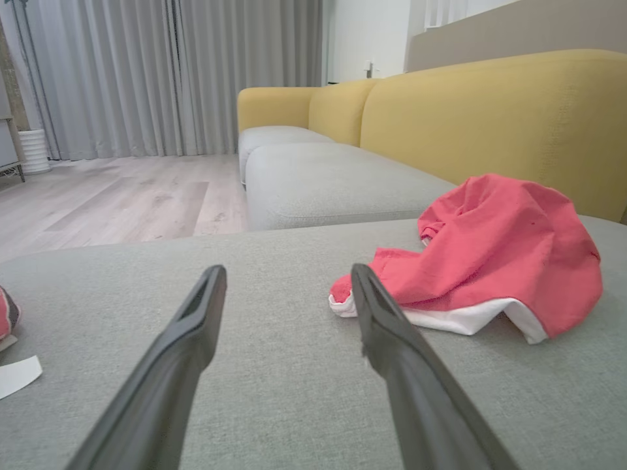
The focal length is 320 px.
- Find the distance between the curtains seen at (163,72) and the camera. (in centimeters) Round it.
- approximately 322 centimetres
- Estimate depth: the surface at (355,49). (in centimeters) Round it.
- approximately 257 centimetres
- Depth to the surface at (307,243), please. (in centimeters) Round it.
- approximately 43 centimetres
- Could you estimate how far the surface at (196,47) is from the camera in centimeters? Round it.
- approximately 323 centimetres
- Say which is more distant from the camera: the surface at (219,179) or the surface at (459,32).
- the surface at (219,179)
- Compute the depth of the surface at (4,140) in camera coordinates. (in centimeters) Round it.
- approximately 211 centimetres
